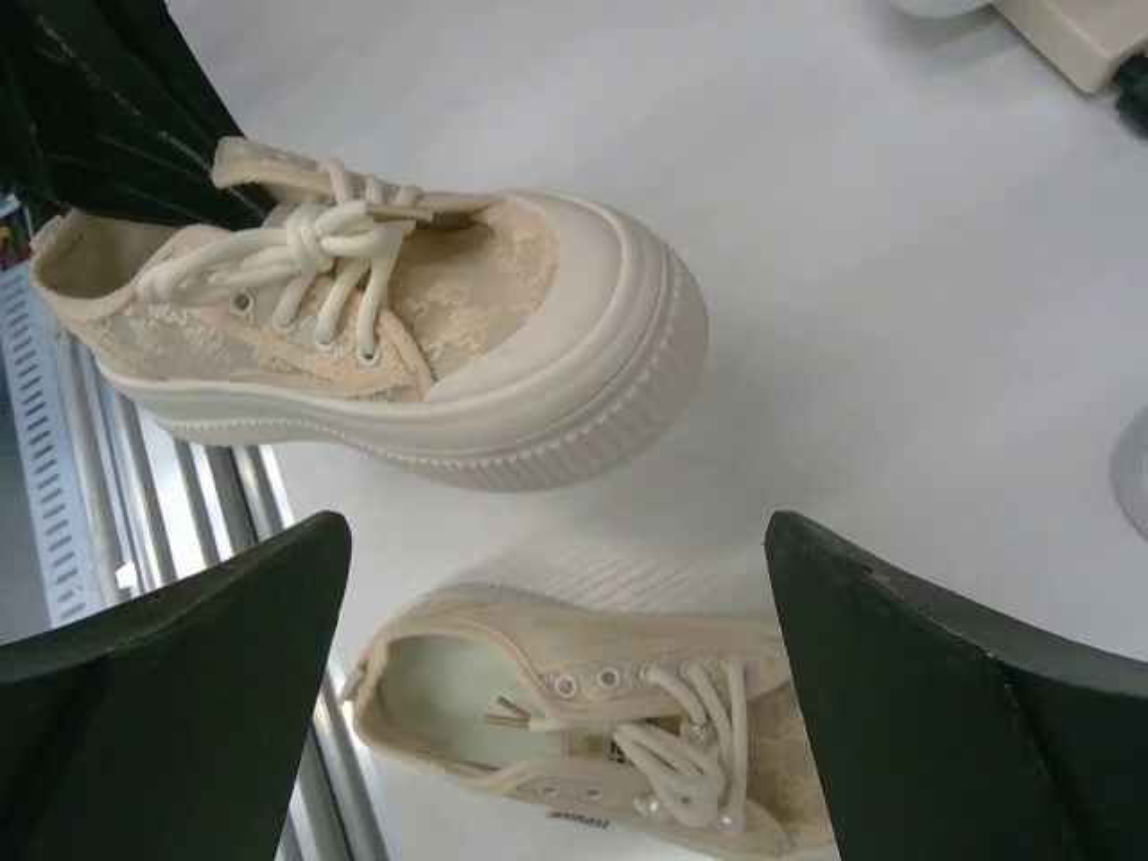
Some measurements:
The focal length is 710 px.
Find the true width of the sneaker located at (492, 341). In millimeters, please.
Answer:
80 mm
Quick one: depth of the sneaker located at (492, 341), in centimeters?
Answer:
19.1 cm
